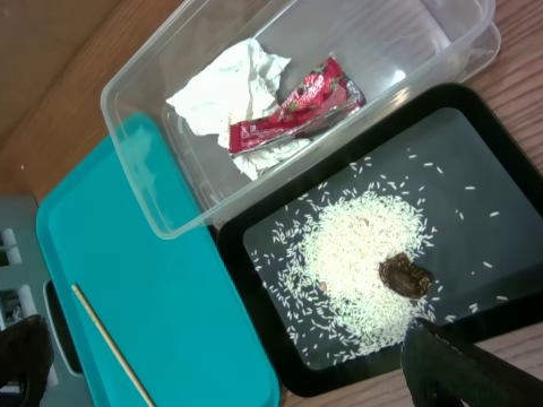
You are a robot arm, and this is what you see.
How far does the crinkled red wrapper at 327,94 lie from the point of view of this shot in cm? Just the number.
35.1

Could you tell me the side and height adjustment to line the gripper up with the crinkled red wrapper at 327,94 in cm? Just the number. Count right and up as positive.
[9.6, 1.9]

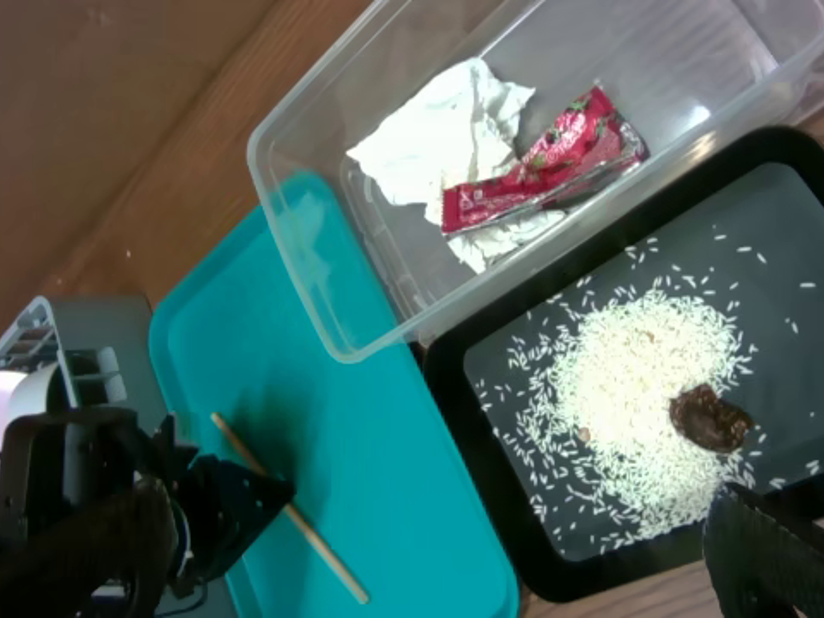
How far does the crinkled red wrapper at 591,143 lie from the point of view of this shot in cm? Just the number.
35.0

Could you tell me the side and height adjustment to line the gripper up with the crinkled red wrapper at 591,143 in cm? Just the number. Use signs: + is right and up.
[9.6, 1.9]

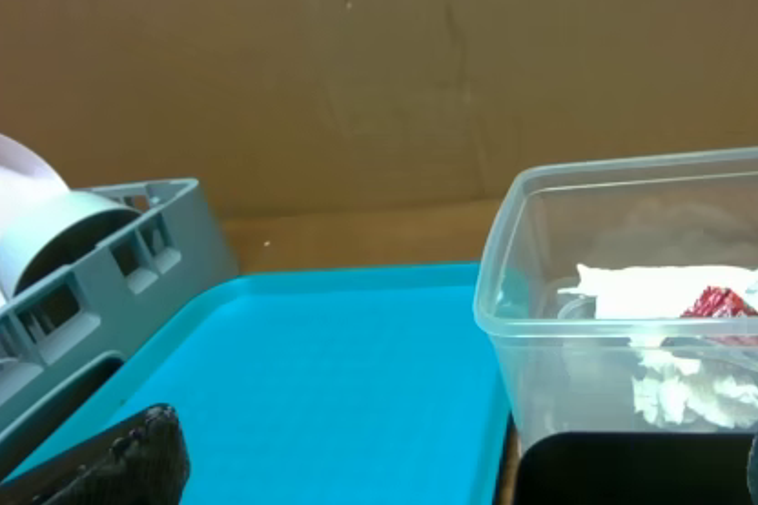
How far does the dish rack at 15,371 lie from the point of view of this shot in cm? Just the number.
38.1

